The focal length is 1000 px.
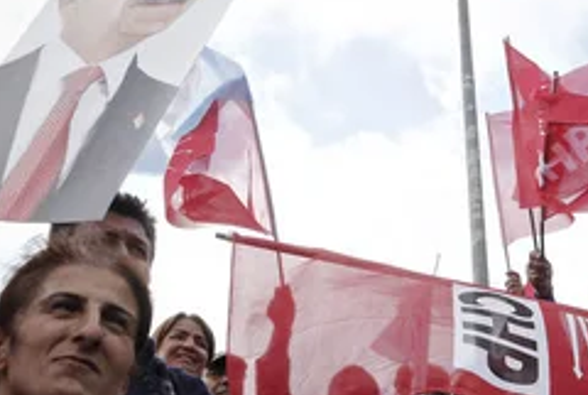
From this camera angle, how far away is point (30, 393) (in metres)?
2.02

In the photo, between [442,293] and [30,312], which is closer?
[30,312]

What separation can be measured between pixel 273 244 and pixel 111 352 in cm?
128

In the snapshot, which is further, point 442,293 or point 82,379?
point 442,293

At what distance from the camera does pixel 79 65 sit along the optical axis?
97.7 inches

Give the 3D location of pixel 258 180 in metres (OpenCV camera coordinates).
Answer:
(-0.17, -0.09, 5.09)

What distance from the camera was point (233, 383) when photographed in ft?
10.3

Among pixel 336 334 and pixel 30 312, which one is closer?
pixel 30 312

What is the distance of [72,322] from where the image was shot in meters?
2.09

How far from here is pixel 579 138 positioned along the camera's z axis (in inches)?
196

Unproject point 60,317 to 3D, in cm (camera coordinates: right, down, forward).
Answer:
(-46, 24, 211)

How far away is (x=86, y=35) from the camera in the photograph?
2541 millimetres

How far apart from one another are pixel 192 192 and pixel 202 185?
7 centimetres

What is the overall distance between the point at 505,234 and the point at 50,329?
14.3 ft

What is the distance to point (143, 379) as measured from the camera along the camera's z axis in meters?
2.37

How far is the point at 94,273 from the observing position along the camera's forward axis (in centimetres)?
219

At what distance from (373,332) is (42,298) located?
131 cm

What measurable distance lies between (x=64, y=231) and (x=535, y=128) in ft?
10.1

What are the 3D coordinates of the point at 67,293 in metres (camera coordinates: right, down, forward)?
(-0.45, 0.19, 2.14)

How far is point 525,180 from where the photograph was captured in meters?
5.04

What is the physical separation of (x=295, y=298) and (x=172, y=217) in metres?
1.99
